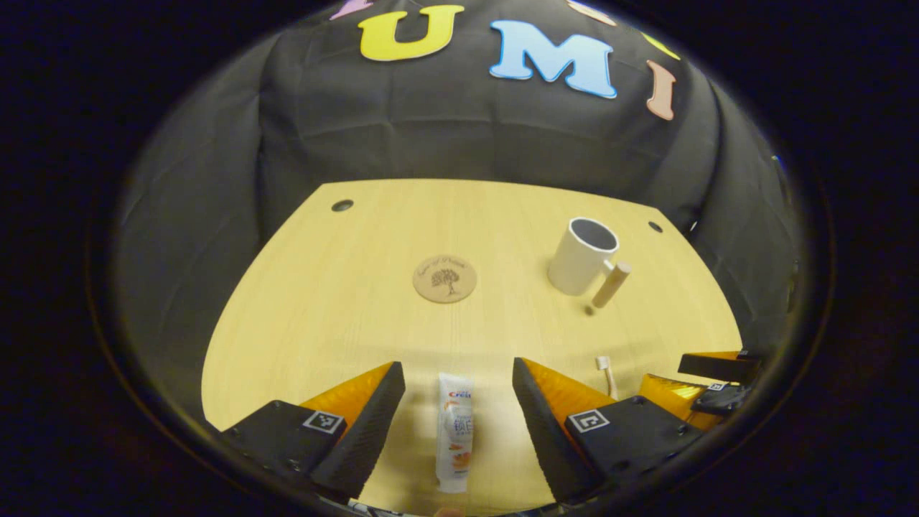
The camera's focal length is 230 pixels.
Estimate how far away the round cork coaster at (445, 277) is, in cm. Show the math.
True size ≈ 10.2 cm
Opposite edges: (413, 278), (477, 278)
Size in the image = 477 - 413 = 64 px
Depth = focal length · true size / size in the image = 230 · 10.2 / 64 = 36.7 cm
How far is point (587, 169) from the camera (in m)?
0.669
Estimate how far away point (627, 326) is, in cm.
29.4
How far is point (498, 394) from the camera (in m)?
0.227
